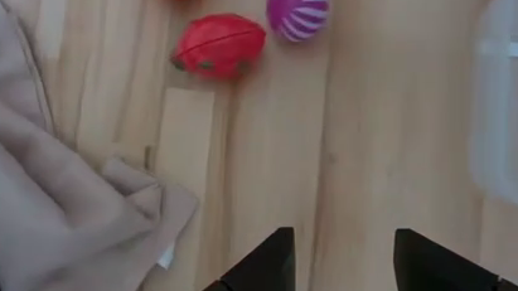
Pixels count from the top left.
Q1. Is the beige cloth near (x=17, y=203) less than 6 inches from the gripper's fingertips?
A1. no

